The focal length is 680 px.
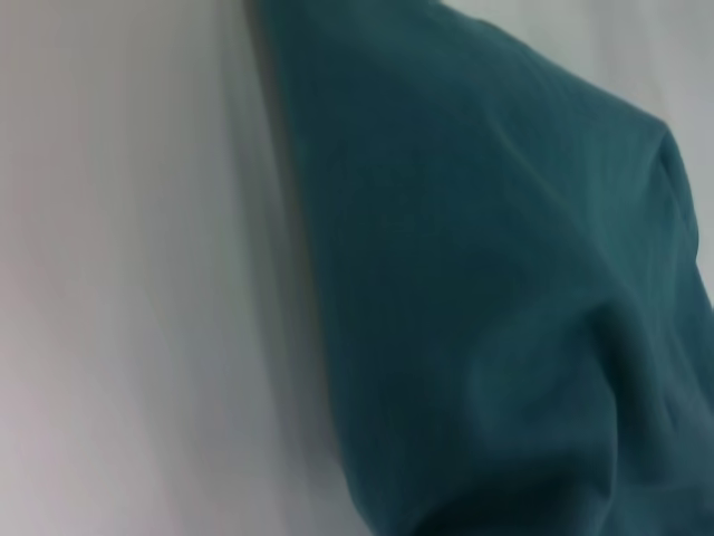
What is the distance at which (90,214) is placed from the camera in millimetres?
159

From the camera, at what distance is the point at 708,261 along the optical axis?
41.9cm

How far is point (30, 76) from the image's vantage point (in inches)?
6.10

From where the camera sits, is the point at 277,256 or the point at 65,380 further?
the point at 277,256

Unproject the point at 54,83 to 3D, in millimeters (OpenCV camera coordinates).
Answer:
(-68, -44, 158)

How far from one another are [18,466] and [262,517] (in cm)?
6.4

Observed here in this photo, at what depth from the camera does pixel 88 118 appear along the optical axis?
16.3 cm

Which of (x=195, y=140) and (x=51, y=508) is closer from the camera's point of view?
(x=51, y=508)

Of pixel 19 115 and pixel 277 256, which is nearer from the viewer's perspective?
pixel 19 115

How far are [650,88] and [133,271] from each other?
1.112 feet

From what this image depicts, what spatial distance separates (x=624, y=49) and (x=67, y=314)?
1.105ft

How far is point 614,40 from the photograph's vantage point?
37.0 cm

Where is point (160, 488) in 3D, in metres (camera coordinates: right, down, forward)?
(-0.045, 0.051, 0.162)

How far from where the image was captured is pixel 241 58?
196mm

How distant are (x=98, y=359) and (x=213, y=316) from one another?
0.031 m

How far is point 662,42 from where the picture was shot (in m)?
0.416

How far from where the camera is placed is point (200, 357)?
173 millimetres

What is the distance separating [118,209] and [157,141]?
0.072 ft

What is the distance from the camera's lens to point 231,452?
17.6cm

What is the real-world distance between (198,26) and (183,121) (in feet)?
0.094

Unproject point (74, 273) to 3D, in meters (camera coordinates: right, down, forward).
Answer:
(-0.062, 0.000, 0.155)
